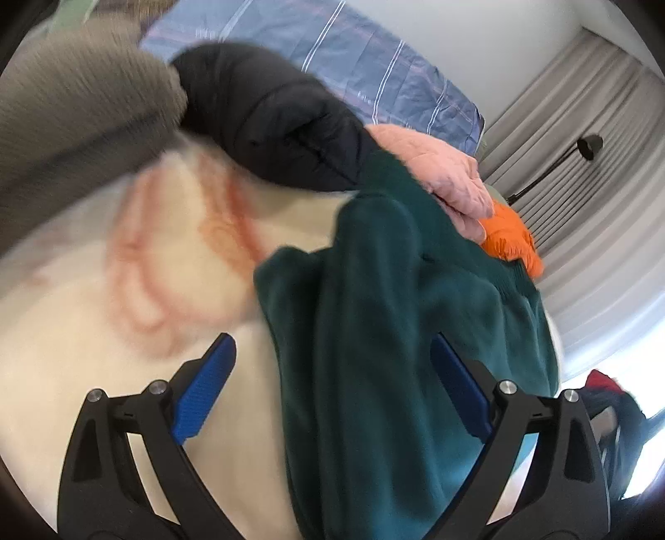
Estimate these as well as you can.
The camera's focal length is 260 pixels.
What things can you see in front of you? I can see a cream blanket, several pieces of clothing or fabric, a blue patterned cloth, a black lamp and pale curtains.
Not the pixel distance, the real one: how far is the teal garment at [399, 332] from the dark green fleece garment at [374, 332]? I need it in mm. 10 millimeters
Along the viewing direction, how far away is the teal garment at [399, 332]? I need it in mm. 97 millimeters
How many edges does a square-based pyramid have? A square-based pyramid has eight edges.
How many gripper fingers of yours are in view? Two fingers.
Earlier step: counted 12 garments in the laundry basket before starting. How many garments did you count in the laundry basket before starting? I counted 12 garments in the laundry basket.
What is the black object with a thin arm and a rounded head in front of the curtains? It looks like a lamp.
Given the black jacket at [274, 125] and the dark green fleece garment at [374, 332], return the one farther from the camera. the black jacket
